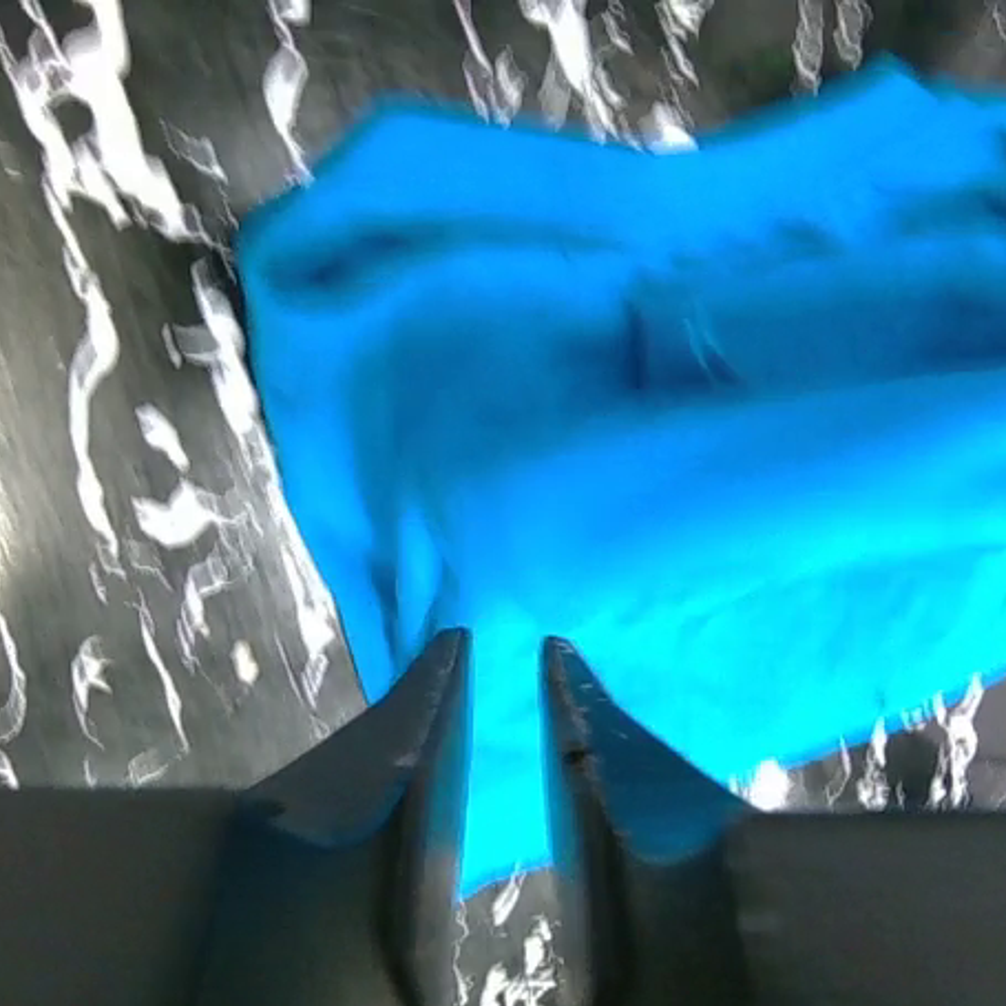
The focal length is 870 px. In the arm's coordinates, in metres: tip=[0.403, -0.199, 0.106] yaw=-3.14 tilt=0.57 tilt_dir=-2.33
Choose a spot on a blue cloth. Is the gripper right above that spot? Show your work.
Blue cloth: at (770, 414)
Where the gripper would land: (385, 492)
Gap right in the image ≈ 0.078 m
Gap up in the image ≈ 0.023 m
Image right, in the arm's axes = (cos(yaw), sin(yaw)) = (cos(-3.14), sin(-3.14)) = (-1.000, -0.002)
Image up, in the arm's axes = (-sin(yaw), cos(yaw)) = (0.002, -1.000)
Move = gap right × image right + gap up × image up = 0.078 × (-1.000, -0.002) + 0.023 × (0.002, -1.000) = (-0.078, -0.023) m
Goal = tip + move = (0.403, -0.199) + (-0.078, -0.023) = (0.325, -0.222) m
Length of the move = √((-0.078)² + (-0.023)²) = 0.081 m
Lined up (within 0.02 m)? 0.081 ≥ 0.02, so no
